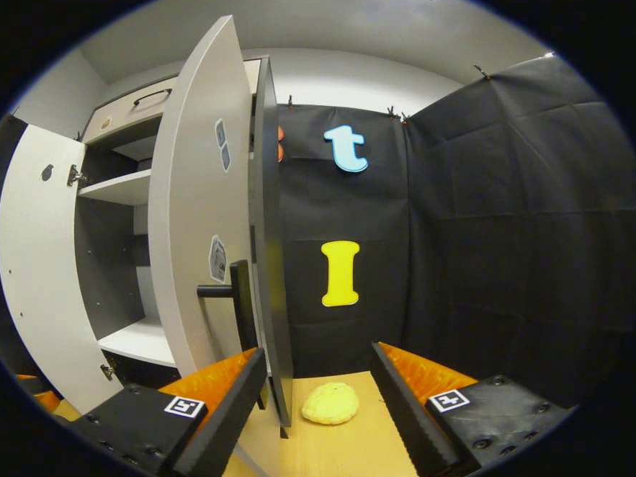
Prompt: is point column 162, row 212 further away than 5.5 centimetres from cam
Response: yes

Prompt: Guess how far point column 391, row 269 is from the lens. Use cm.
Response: 105.8 centimetres

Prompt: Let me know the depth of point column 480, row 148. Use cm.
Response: 65.4 centimetres

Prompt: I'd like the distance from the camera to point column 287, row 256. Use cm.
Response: 94.7 centimetres

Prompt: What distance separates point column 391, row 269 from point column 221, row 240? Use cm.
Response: 97.4 centimetres

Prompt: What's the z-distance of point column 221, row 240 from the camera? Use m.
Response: 0.208 metres

